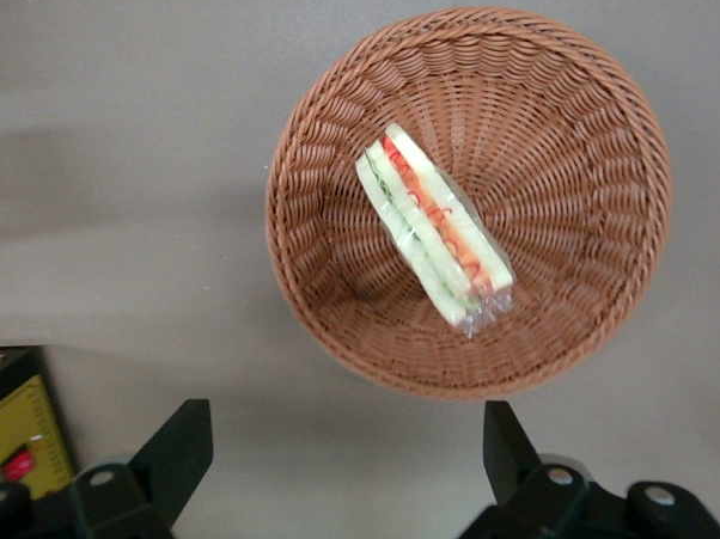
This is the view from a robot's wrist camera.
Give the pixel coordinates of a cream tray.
not found
